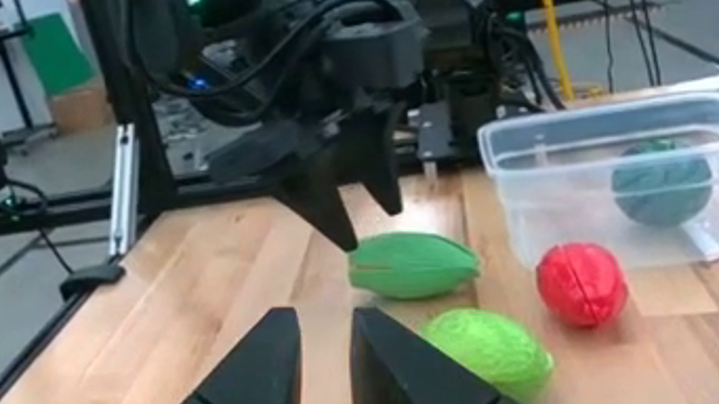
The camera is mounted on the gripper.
Horizontally in the image, the light green oblong toy fruit located at (406, 266) is, relative to the dark green striped ball, to the left.
In the frame, the light green oblong toy fruit located at (406, 266) relative to the glossy red round toy fruit located at (579, 274) is on the left.
For the dark green striped ball versus the light green oblong toy fruit located at (406, 266) in the camera frame, the vertical direction is up.
